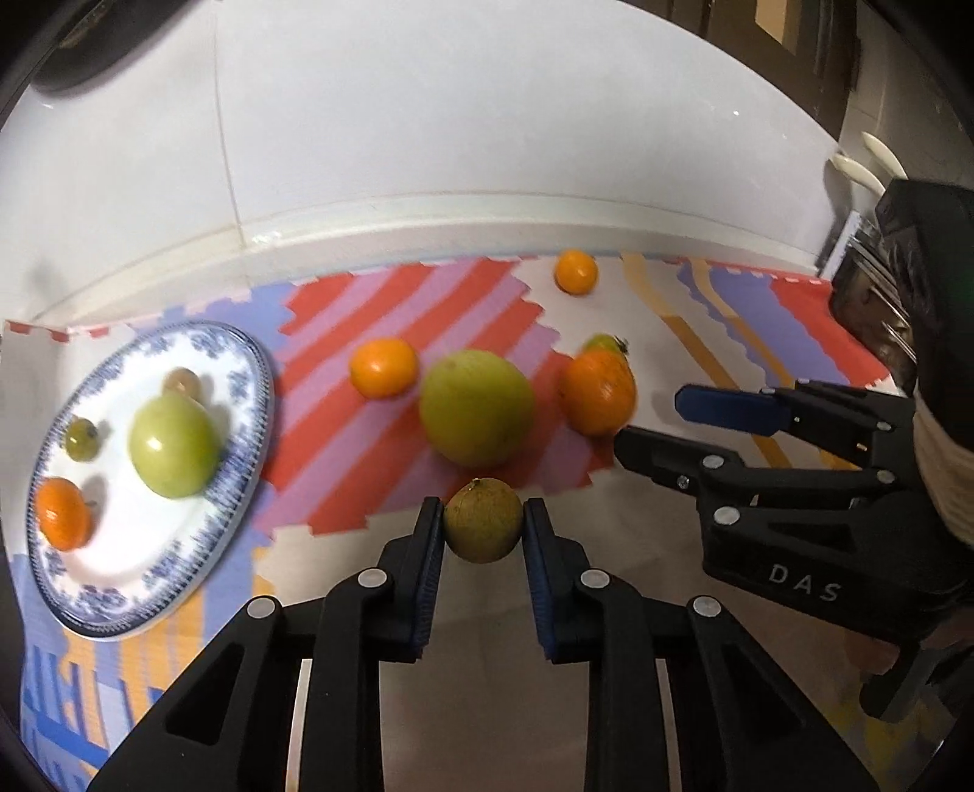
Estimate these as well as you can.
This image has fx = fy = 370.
Would the small brown round fruit seen at (481, 518) go between two walls 0.0096 m apart? Write 1 for yes and 0 for no.
0
distance camera the small brown round fruit seen at (481, 518)
About 0.103 m
